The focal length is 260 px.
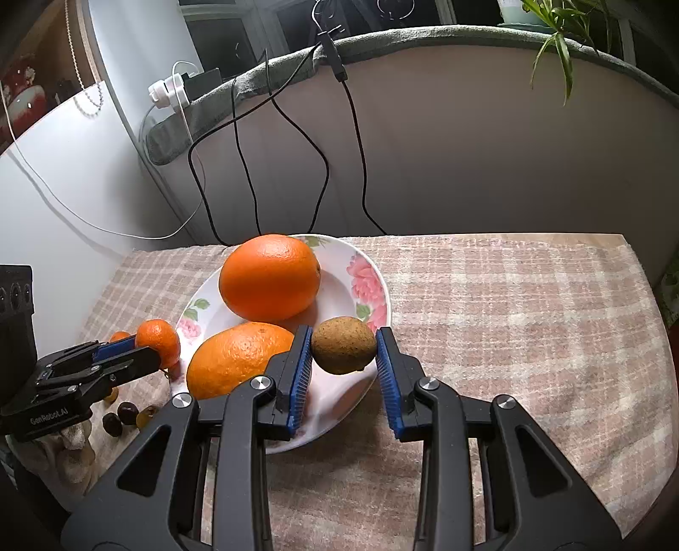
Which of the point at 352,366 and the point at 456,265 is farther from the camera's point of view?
the point at 456,265

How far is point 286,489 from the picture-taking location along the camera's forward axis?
0.115 meters

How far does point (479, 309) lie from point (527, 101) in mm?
257

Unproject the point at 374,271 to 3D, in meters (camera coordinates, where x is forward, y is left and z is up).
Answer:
(0.177, -0.023, -0.002)

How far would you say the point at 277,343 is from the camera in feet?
0.400

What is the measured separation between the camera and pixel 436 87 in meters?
0.233

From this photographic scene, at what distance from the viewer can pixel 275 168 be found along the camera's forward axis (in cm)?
38.3

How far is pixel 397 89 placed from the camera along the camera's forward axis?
25.0cm

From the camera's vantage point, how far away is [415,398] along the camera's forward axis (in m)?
0.074

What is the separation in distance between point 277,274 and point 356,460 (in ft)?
0.416

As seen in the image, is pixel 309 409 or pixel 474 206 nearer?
pixel 309 409

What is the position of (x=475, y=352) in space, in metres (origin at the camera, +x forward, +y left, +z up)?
(0.149, -0.088, -0.055)

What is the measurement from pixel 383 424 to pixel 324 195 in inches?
13.40

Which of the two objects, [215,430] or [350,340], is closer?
[215,430]

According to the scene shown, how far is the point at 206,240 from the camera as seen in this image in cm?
57.8

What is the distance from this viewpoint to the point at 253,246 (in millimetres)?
175

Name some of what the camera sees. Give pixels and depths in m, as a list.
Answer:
- brown kiwi (344, 344): 0.106 m
- white flowered plate (374, 293): 0.169 m
- small mandarin (159, 341): 0.142 m

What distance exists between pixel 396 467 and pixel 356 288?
0.400 feet
